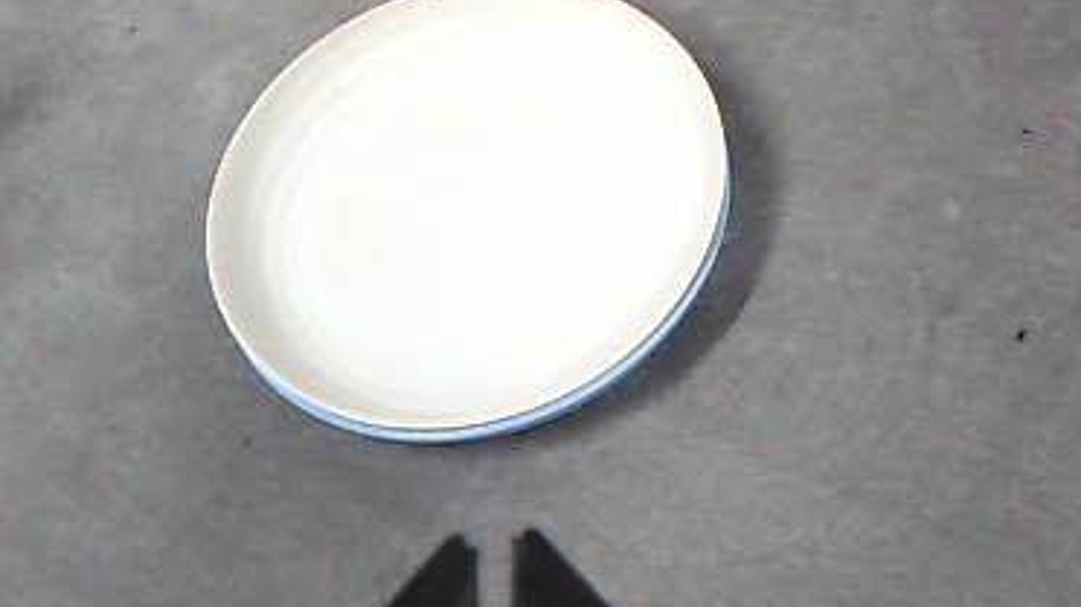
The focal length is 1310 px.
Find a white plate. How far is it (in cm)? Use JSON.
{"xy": [469, 210], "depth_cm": 51.4}
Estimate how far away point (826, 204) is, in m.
0.484
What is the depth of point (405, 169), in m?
0.536
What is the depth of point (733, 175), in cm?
50.3
